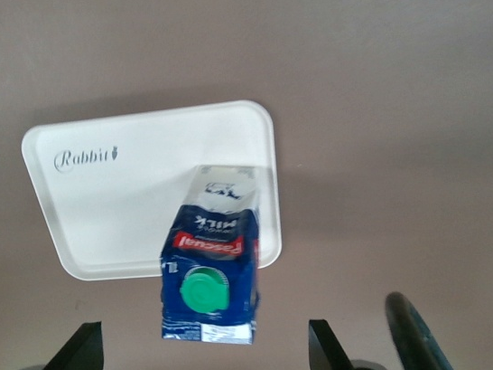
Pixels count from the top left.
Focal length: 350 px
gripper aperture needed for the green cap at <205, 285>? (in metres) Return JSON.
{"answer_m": 0.035}

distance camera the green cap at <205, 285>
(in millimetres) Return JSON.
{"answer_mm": 248}

